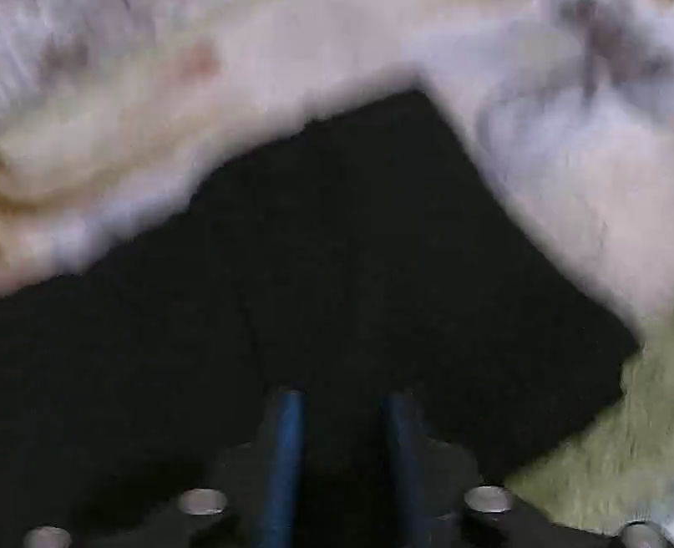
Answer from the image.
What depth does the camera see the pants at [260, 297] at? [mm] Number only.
190

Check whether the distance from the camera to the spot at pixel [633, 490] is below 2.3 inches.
No.

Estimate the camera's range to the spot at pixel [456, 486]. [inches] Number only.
3.3

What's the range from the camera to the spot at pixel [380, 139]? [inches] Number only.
8.4

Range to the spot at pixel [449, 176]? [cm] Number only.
20.1

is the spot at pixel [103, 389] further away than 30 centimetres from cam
No.

